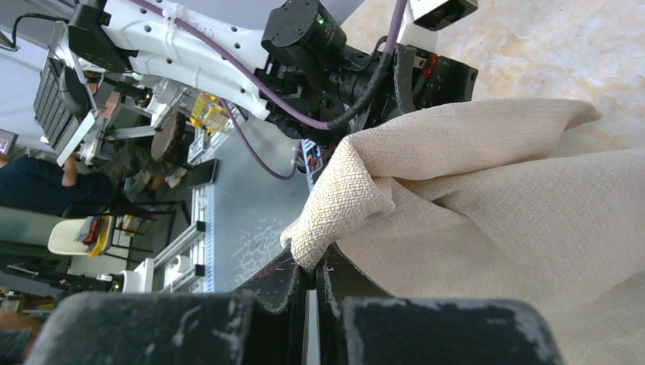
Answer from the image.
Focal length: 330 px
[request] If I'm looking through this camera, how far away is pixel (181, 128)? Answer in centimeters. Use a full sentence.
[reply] The distance from the camera to pixel (181, 128) is 159 centimeters.
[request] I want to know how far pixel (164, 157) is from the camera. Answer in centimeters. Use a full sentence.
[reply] The distance from the camera to pixel (164, 157) is 165 centimeters.
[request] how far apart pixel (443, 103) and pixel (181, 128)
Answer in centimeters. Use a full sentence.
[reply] The actual distance between pixel (443, 103) and pixel (181, 128) is close to 151 centimeters.
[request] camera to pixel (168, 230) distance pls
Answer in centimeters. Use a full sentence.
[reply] Seen from the camera, pixel (168, 230) lies at a depth of 297 centimeters.
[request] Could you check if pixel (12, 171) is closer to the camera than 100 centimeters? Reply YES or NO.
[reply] NO.
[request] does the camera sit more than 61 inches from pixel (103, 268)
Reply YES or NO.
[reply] YES.
